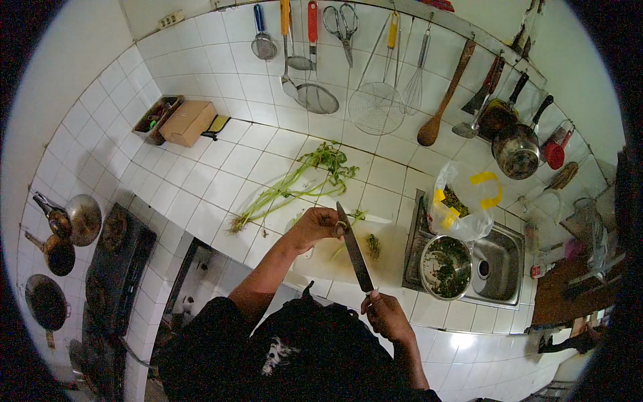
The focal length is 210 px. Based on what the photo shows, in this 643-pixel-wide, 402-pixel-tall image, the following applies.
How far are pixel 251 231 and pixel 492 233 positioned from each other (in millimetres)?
1180

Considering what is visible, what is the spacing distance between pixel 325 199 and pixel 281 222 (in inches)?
7.18

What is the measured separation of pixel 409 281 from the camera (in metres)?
0.628

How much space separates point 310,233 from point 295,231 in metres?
0.033

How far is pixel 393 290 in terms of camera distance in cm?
62.9

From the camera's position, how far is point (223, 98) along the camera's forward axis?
88.1 cm

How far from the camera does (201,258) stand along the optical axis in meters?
1.317

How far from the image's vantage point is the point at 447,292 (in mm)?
596

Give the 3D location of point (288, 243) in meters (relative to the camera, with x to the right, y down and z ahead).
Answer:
(-0.056, 0.094, 0.419)

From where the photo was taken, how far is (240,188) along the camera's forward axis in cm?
79.9

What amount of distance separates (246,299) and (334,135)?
71.9cm

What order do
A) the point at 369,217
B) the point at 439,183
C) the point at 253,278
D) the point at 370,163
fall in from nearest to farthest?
the point at 253,278, the point at 439,183, the point at 369,217, the point at 370,163

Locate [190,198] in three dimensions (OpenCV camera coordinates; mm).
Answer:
(-546, 1, 785)

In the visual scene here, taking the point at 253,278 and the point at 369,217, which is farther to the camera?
the point at 369,217

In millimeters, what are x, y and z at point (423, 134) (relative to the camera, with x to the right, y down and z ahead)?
(384, -226, 641)

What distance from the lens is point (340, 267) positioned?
662 mm

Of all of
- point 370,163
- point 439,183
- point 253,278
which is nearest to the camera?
point 253,278

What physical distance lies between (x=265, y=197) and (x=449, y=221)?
0.639 metres

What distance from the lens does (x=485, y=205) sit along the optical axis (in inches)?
20.53

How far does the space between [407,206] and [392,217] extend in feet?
0.274

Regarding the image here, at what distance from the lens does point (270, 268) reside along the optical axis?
1.365ft
